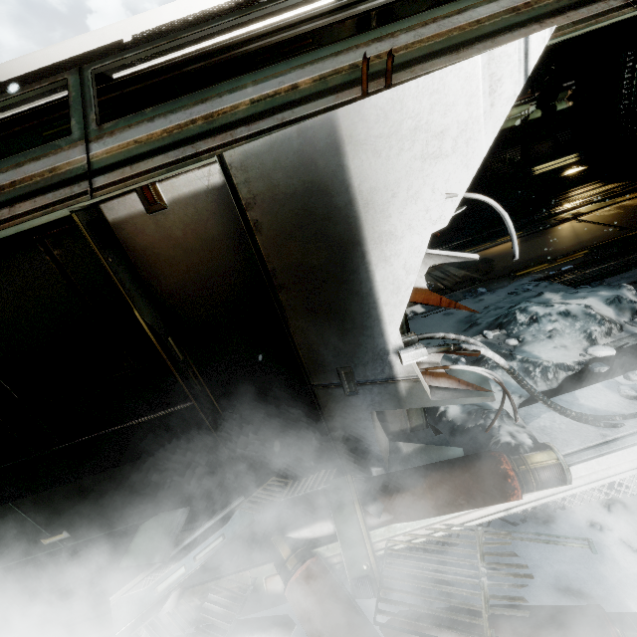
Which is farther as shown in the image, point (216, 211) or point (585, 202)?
point (585, 202)

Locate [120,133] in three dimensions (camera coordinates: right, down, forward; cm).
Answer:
(-134, -125, 216)

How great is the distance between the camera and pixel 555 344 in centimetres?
338

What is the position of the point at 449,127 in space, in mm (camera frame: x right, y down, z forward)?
(569, -829, 1386)

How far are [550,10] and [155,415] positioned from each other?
12.8 feet

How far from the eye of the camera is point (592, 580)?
2.00 m

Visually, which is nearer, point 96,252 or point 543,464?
point 96,252

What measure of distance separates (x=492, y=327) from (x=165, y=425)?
3.90 meters

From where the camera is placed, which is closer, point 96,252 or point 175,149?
point 96,252

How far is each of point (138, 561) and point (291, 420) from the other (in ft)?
5.44

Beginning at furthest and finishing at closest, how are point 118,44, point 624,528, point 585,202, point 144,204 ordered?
1. point 585,202
2. point 118,44
3. point 624,528
4. point 144,204

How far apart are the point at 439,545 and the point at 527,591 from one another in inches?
21.4

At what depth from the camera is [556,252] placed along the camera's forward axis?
613cm

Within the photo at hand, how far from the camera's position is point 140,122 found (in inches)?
85.5

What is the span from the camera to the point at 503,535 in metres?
2.17

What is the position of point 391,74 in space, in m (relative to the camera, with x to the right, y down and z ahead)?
(0.45, -1.50, 1.95)

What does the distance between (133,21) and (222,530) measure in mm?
5555

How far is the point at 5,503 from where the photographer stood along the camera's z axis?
2.66 m

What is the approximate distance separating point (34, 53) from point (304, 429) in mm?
5355

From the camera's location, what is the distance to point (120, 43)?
3621 mm

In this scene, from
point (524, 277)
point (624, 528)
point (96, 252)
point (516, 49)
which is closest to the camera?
point (516, 49)

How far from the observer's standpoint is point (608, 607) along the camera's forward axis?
1882 millimetres

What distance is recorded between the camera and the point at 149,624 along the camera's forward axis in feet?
7.98
